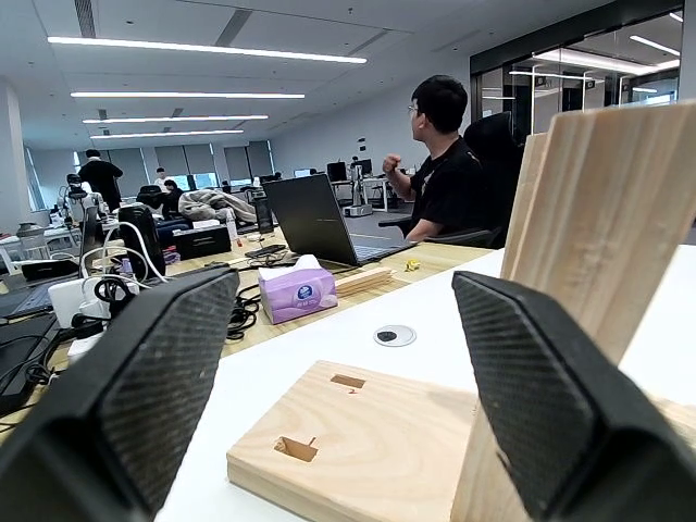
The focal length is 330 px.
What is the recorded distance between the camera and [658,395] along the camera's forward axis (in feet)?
0.987

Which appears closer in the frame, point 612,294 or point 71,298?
point 612,294

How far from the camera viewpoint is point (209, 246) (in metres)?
1.213

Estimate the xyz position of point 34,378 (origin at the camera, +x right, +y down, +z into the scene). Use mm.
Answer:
(-427, 151, 446)

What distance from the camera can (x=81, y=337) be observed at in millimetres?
543

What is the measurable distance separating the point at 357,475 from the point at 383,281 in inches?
20.10

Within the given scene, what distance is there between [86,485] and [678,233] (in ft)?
0.450

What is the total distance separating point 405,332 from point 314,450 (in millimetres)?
270

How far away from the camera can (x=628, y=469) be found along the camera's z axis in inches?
1.81

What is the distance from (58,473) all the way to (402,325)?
1.586ft

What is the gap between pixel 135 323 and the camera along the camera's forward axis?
6.1 cm

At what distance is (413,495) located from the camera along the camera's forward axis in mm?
201

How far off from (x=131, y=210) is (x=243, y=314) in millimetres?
392

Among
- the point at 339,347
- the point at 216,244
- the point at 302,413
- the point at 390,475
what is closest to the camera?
the point at 390,475

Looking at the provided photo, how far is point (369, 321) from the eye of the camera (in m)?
0.537

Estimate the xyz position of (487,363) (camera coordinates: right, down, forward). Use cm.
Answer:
(3.4, 2.3, 8.0)

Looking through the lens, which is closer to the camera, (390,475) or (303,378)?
(390,475)

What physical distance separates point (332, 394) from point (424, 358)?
162mm

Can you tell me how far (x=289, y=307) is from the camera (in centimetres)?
56.7

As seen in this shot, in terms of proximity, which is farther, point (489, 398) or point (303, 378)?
point (303, 378)

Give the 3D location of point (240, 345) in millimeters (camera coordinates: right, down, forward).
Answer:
(-167, 120, 518)

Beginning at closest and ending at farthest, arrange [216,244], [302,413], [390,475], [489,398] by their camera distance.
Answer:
[489,398], [390,475], [302,413], [216,244]

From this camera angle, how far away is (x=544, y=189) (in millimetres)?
97
